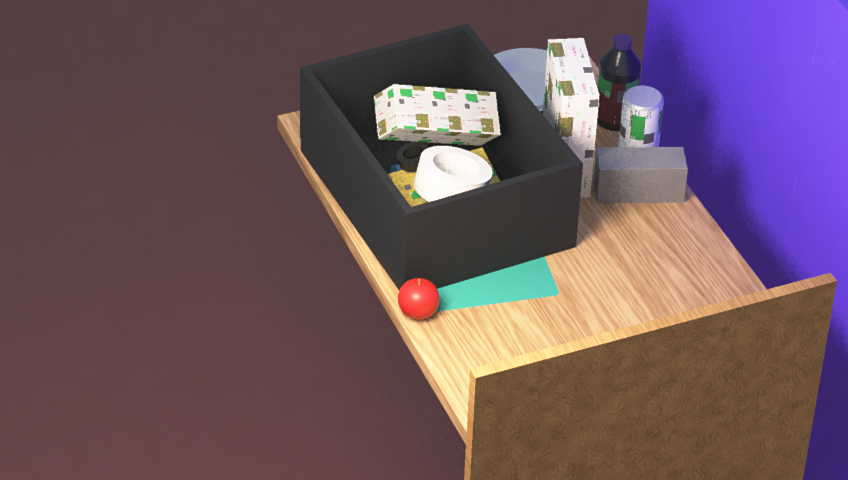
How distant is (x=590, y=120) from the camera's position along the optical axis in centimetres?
415.2

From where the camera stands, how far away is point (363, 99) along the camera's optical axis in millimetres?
4303

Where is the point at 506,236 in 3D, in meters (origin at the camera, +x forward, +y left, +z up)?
(4.074, -0.128, 0.005)

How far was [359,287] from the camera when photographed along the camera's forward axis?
5.411 meters

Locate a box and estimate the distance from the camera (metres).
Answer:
(436, 115), 4.133 metres

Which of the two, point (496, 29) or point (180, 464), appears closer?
point (180, 464)

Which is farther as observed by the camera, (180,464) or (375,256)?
(180,464)

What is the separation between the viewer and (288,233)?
5.535 meters

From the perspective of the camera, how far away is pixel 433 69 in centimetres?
433.2

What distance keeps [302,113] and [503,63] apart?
1.373 ft

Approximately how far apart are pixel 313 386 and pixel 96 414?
428 millimetres

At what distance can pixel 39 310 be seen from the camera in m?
5.331

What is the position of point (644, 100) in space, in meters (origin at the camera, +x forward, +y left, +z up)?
(4.255, -0.356, 0.226)

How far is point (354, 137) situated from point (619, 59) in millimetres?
504

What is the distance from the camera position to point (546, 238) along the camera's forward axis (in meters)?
4.117

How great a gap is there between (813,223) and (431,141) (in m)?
0.621

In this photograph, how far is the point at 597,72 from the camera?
4513 millimetres

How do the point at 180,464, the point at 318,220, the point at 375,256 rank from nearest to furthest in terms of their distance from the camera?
the point at 375,256 → the point at 180,464 → the point at 318,220
